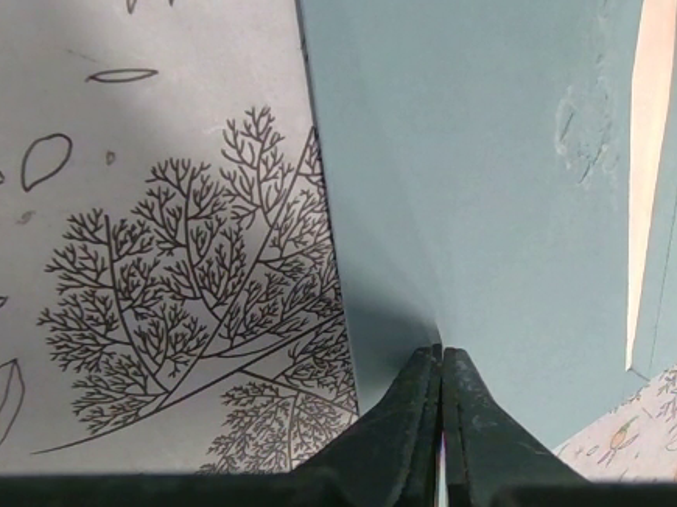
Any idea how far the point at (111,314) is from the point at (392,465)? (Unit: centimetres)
5.2 centimetres
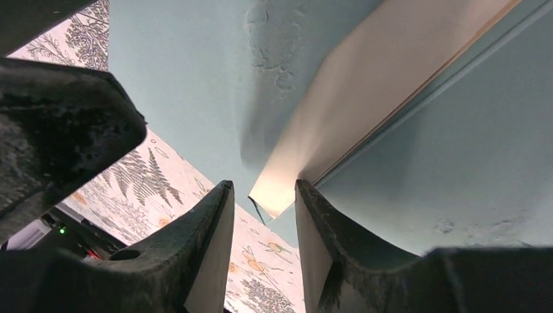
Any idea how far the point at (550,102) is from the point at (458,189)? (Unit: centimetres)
3.7 centimetres
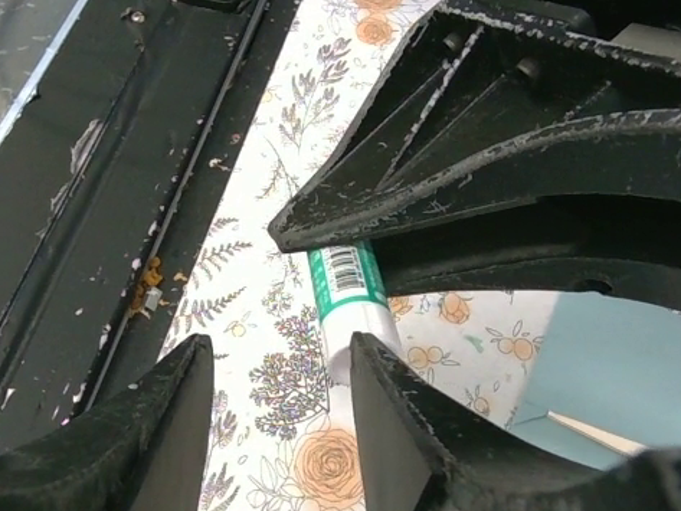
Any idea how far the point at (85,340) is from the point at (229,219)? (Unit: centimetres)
11.2 centimetres
